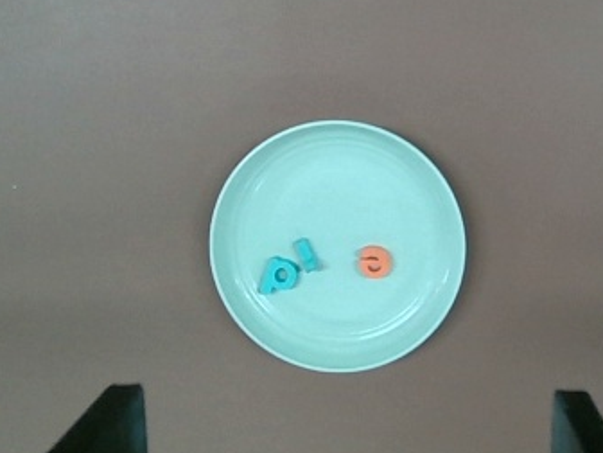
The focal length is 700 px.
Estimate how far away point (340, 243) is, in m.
0.557
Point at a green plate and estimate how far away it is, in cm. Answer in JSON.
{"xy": [347, 186], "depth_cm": 55.1}
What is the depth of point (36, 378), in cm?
58.6
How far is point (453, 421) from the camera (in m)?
0.573
